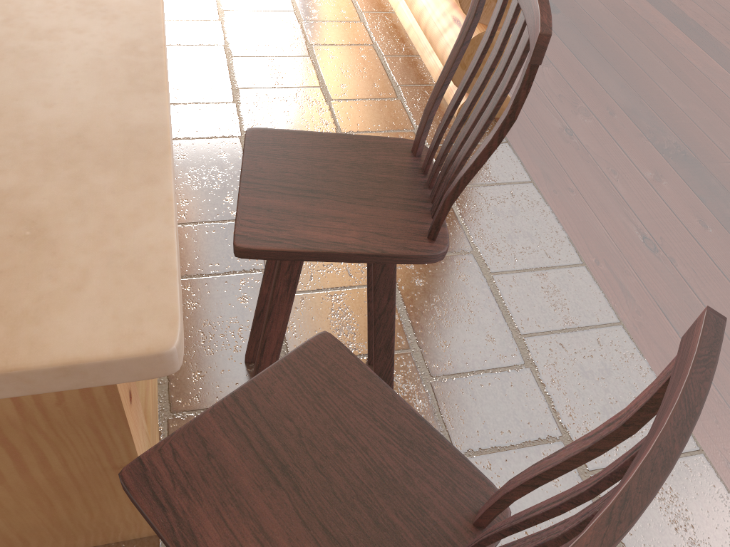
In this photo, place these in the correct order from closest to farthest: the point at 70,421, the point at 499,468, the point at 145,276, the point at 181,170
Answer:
the point at 145,276
the point at 70,421
the point at 499,468
the point at 181,170

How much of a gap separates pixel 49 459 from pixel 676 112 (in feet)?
11.3

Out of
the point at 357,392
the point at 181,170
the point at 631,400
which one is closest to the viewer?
the point at 357,392

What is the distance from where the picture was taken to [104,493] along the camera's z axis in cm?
141

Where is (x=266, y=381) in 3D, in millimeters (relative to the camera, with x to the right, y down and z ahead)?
(-153, 169, 990)

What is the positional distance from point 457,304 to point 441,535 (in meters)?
1.48

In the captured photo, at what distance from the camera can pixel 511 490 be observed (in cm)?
78

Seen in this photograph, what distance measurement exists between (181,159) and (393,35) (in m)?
1.63

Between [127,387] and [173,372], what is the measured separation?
77 centimetres

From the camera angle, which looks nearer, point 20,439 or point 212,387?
point 20,439

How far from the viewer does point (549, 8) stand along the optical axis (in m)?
0.95

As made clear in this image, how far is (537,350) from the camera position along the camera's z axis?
2199 millimetres

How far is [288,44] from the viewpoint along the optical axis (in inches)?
135

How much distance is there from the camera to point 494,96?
1.11m

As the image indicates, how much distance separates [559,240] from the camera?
2.61 metres

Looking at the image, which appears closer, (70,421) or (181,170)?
(70,421)

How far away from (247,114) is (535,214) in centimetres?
139

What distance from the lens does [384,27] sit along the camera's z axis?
371cm

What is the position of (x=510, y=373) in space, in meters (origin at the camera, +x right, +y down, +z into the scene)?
(0.49, 0.34, 2.12)

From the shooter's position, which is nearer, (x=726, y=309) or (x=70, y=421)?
(x=70, y=421)

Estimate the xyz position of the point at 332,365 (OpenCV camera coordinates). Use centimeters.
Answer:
(-5, 15, 102)

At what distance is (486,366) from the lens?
83.7 inches

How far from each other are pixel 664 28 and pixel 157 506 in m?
4.49
